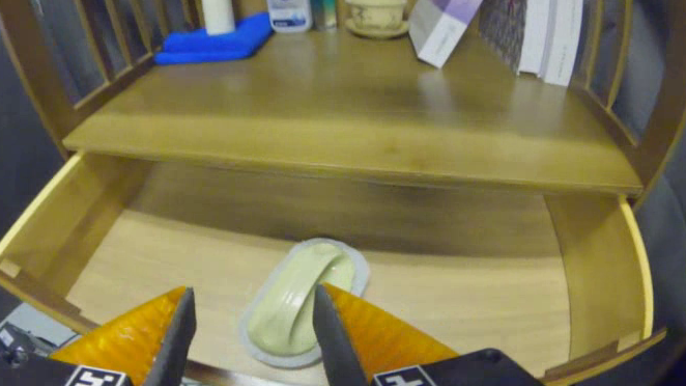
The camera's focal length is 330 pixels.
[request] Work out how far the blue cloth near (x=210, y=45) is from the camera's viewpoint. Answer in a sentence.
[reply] Looking through the camera, the blue cloth near (x=210, y=45) is about 340 mm away.
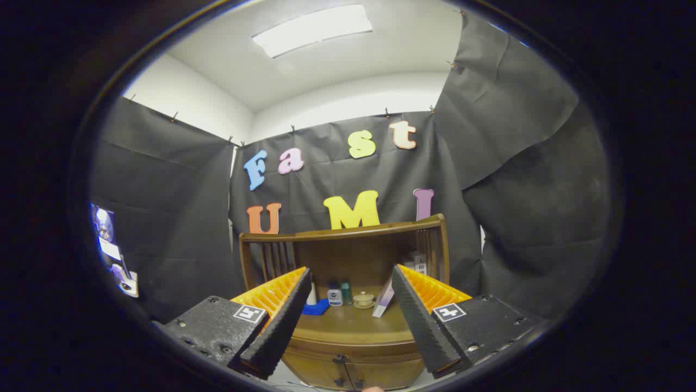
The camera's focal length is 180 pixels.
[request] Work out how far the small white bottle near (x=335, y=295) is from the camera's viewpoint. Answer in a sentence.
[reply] Looking through the camera, the small white bottle near (x=335, y=295) is about 620 mm away.
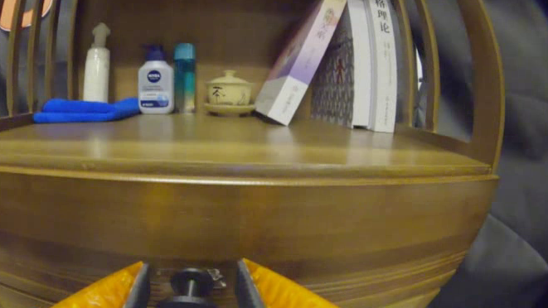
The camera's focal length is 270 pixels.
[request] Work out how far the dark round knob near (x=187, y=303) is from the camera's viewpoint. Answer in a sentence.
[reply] Looking through the camera, the dark round knob near (x=187, y=303) is about 103 mm away.
